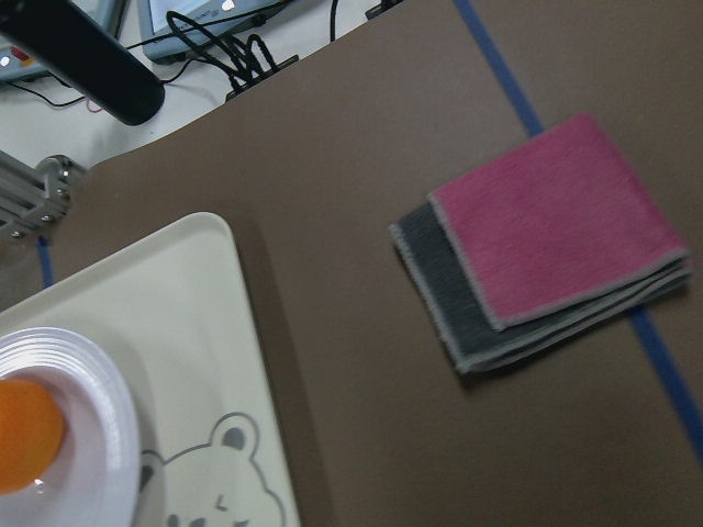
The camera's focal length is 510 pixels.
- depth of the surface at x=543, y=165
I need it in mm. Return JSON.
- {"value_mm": 344}
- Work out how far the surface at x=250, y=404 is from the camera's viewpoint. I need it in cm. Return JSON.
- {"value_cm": 35}
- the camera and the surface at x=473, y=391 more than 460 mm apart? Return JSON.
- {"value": false}
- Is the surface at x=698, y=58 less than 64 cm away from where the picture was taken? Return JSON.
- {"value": true}
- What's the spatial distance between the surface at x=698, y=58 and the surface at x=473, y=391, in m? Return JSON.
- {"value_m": 0.28}
